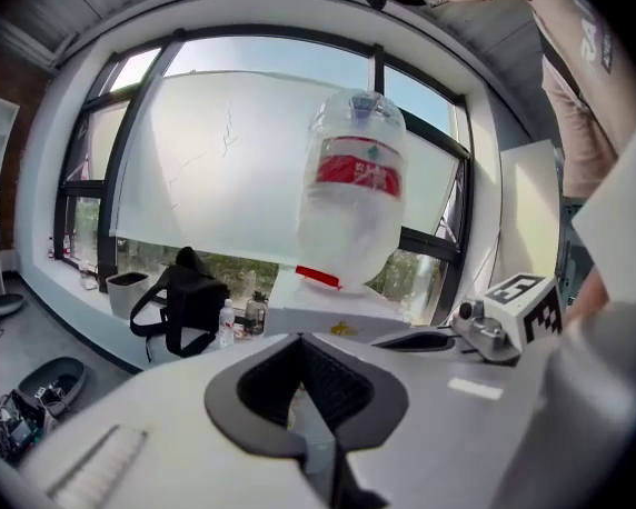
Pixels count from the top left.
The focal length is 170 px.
Which one is more in the foreground, the point at (408, 308) or the point at (308, 246)? -> The point at (308, 246).
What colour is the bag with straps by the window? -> The bag is black.
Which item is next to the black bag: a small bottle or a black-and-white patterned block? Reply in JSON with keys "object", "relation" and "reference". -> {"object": "small bottle", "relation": "next to", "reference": "black bag"}
How far off is the bottle at (355, 182) from whoever took this picture? Answer in mm. -> 300mm.
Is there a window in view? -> Yes, there is a large window with dark frames.
